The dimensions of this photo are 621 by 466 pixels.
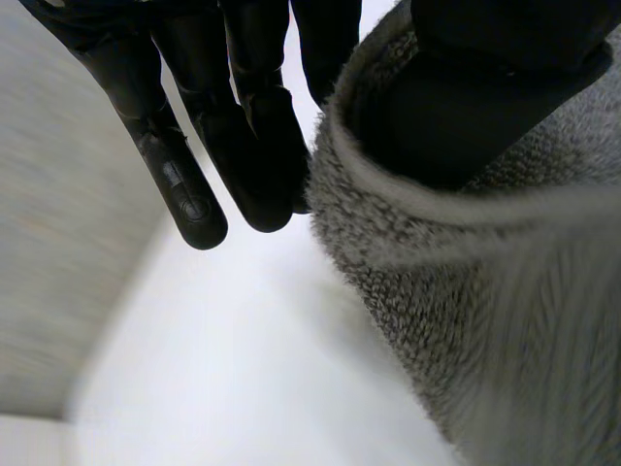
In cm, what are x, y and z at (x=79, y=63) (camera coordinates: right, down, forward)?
(-30.7, -22.8, 49.9)

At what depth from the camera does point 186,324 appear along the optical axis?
0.434 meters

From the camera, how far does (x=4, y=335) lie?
0.513 metres

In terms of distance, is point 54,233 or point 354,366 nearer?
point 354,366

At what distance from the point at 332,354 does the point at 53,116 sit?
0.482 meters

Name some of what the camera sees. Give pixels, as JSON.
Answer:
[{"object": "towel", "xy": [505, 292]}]

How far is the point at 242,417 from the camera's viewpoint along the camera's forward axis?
310 mm

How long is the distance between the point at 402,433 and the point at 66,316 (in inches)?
20.93

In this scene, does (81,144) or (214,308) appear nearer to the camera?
(214,308)

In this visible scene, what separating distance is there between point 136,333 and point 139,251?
132 millimetres

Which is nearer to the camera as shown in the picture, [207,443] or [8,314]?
[207,443]

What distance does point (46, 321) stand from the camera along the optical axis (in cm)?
53.9

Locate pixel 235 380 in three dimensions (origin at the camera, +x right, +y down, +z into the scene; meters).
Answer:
(-0.067, 0.127, 0.334)

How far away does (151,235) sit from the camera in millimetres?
599

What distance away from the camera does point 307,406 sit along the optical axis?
0.871ft

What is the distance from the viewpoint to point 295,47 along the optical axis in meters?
0.572

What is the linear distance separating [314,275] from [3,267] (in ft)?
1.465

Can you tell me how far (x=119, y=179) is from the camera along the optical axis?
0.556 metres
